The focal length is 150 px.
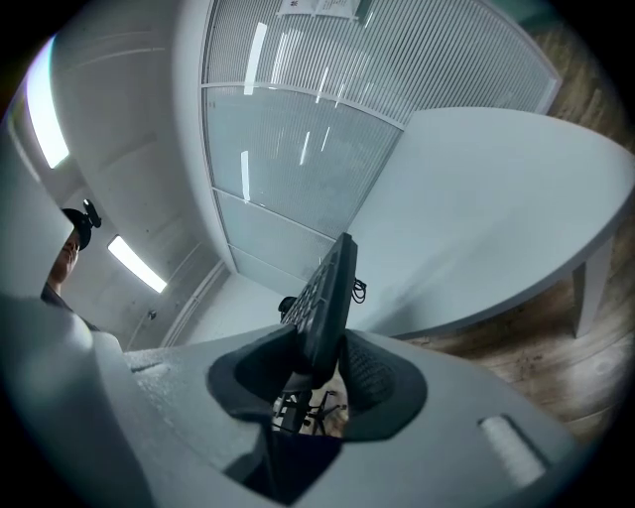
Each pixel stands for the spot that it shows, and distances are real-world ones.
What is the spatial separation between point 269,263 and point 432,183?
274.5 centimetres

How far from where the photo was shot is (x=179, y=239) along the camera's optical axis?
9.213 feet

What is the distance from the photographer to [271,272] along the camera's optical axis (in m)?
3.002

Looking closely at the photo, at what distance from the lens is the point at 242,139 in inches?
45.82

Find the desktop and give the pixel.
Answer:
(495, 228)

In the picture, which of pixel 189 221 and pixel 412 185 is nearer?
pixel 412 185

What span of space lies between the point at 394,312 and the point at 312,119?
1.308m

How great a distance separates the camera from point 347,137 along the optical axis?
93.2 cm

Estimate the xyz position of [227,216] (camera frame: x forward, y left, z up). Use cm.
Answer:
(216.8, 141.4, 59.5)

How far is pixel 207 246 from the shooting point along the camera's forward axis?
10.792 ft

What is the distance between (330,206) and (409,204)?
1101 millimetres

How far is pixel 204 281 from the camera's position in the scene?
3.177 metres

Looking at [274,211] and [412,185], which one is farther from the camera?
[274,211]

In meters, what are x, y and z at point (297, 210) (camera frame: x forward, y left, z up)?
(1.630, 0.210, 0.481)

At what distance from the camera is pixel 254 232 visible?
7.279ft

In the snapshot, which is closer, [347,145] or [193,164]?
[347,145]

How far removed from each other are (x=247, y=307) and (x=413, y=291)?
4.000 meters

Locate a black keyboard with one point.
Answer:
(325, 298)

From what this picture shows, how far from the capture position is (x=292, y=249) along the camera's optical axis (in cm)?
219.6
